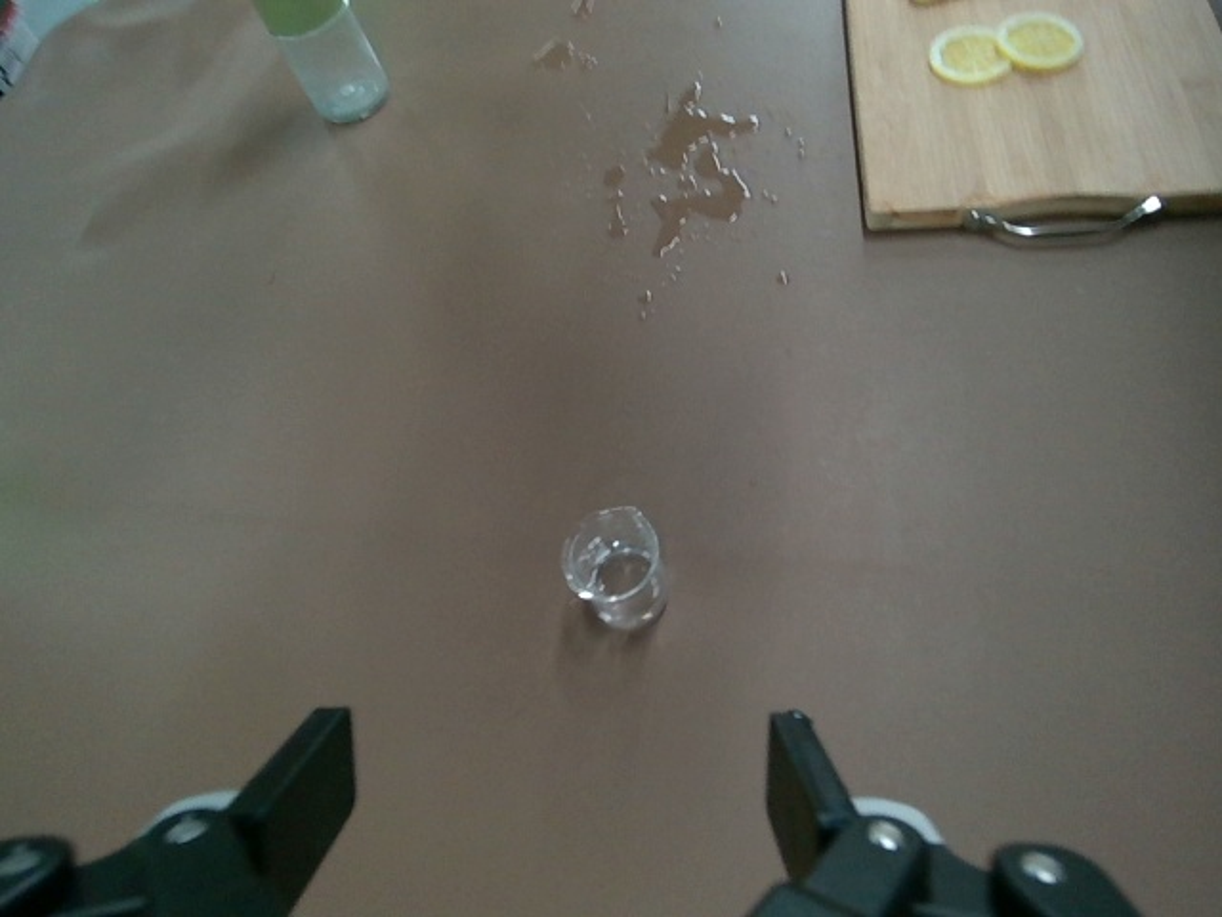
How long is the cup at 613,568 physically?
About 7.4 cm
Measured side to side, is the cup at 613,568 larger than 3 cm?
Yep
